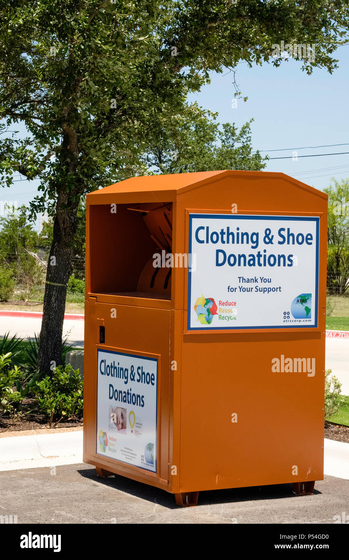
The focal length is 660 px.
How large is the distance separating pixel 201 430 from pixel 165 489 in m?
0.51

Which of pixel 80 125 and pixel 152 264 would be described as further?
pixel 80 125

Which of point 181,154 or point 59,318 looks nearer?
point 59,318

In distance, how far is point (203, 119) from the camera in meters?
13.4

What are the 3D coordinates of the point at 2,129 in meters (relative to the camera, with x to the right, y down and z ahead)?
(-2.74, -2.40, 10.55)

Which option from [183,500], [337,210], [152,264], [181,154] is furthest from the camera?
[337,210]

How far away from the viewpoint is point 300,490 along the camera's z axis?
5.40m

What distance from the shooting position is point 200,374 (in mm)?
4941

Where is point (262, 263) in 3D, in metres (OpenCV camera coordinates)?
(0.69, -0.13, 5.21)

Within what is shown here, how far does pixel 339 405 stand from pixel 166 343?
370 cm

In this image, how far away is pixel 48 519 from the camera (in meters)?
4.56

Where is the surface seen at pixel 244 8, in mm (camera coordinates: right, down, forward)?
(926, -3616, 8820)

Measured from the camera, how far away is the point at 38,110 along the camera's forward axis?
10.3m

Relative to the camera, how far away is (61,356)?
30.7 feet

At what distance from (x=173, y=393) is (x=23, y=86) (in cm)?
706

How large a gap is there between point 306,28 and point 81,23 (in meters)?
3.58

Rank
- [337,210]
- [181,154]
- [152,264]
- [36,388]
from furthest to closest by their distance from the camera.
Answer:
[337,210]
[181,154]
[36,388]
[152,264]

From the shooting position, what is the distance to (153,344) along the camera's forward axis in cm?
509

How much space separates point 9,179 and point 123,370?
4.71 metres

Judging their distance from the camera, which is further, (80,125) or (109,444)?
(80,125)

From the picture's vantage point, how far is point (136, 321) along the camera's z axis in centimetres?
528

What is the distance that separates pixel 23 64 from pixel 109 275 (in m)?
5.44

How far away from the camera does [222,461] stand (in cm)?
502
